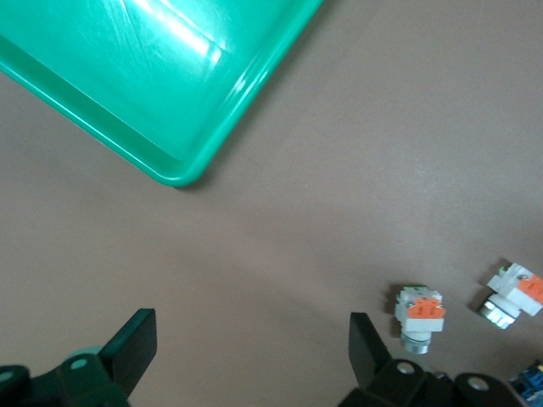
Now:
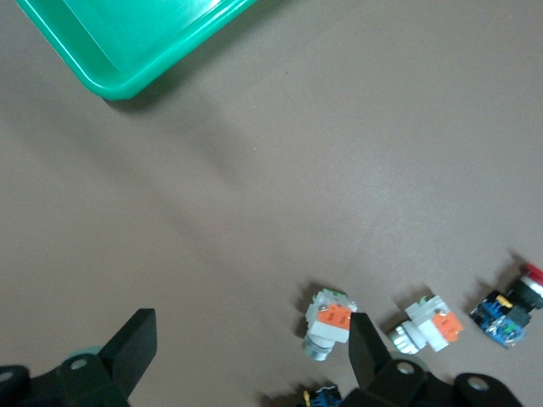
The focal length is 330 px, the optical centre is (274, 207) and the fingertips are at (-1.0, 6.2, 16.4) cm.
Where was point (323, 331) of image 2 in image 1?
[417, 325]
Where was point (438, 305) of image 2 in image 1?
[519, 272]
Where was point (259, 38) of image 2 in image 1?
[283, 95]
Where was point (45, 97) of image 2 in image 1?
[127, 200]
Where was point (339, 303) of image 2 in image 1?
[424, 296]
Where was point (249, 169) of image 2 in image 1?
[305, 204]
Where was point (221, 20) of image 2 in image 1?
[252, 94]
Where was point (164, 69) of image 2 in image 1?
[216, 148]
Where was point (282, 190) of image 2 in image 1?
[340, 212]
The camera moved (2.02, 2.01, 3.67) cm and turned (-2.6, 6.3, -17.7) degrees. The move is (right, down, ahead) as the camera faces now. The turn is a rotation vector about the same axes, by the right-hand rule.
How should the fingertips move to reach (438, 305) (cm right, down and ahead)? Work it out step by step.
In image 1: (519, 272)
Lens distortion: small
Corrected for the turn = (519, 272) rotated by (2.6, -6.3, 17.7) degrees = (439, 313)
Disparity in y = 313 - 305 = 8 px, too small to triangulate
Estimated depth: about 30.7 cm
Right of the camera: about 15.4 cm
Down from the camera: about 9.3 cm
Offset = (right, down, depth) - fingertips = (15.4, 9.3, 30.7) - (-1.0, 6.2, 16.4) = (16.4, 3.1, 14.3) cm
If I closed now, would that point be between the fingertips? no
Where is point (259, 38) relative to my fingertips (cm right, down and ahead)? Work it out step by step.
In image 1: (283, 95)
Lens distortion: small
Corrected for the turn = (283, 95) rotated by (2.6, -6.3, 17.7) degrees = (284, 81)
Disparity in y = 81 - 38 = 43 px
Pixels from centre = 81 - 207 = -126 px
Depth = (focal length * move down - pixels from centre * move ahead) / disparity = (330 * 2.01 - (-126) * 3.67) / 43 = (663.3 - (-462.42)) / 43 = 1125.72 / 43 = 26.2 cm
Right of the camera = (x - centre x) * depth / focal length = (259 - 274) * 26.2 / 330 = -1.2 cm
Down from the camera = (y - centre y) * depth / focal length = (38 - 207) * 26.2 / 330 = -13.4 cm
Offset = (right, down, depth) - fingertips = (-1.2, -13.4, 26.2) - (-1.0, 6.2, 16.4) = (-0.2, -19.6, 9.8) cm
If I closed now, would that point be between the fingertips? no
